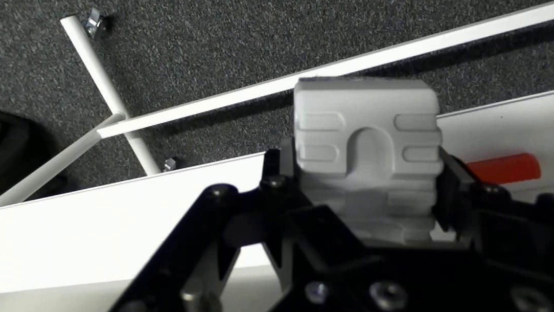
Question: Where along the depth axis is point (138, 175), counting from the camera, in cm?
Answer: The depth is 119cm.

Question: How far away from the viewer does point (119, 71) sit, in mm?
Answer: 1001mm, roughly.

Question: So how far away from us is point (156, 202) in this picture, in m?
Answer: It's about 0.32m away.

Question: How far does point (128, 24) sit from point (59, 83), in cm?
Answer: The distance is about 33cm.

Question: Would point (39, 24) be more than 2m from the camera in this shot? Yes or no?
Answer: no

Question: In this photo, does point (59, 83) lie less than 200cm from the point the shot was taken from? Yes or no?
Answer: yes

